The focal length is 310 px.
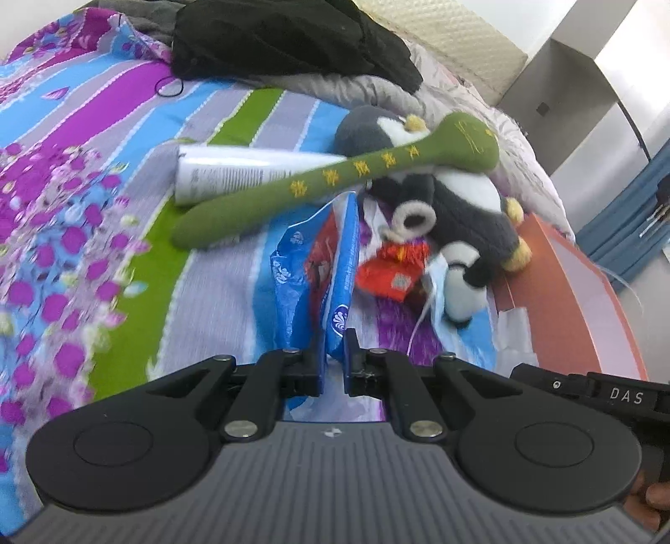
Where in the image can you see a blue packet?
[318,275]

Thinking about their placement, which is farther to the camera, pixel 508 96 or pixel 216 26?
pixel 508 96

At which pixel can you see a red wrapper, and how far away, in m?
[392, 272], 0.302 m

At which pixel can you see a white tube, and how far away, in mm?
(234, 173), 275 mm

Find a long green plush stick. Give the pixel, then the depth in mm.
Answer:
[335,184], 307 mm

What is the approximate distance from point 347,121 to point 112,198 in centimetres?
31.2

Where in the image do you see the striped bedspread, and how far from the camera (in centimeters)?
(125,125), 29.1 centimeters

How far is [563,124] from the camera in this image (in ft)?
5.09

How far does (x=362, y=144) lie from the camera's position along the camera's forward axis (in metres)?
0.38

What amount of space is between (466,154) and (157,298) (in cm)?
38.8

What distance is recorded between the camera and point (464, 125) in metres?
0.38

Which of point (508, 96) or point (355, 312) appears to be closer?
point (355, 312)

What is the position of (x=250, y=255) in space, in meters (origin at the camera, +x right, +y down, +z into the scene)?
(-0.076, -0.007, 0.278)

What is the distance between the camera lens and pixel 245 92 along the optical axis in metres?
0.44

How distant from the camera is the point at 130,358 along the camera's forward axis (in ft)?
0.54

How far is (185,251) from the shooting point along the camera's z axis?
25.2cm

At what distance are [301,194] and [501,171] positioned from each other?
56.8 cm

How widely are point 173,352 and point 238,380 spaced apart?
0.13 metres

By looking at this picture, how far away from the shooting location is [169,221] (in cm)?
26.2

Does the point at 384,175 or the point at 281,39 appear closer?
the point at 384,175

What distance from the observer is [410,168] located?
35.5cm

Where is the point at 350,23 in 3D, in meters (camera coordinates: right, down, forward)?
(0.030, -0.451, 0.463)
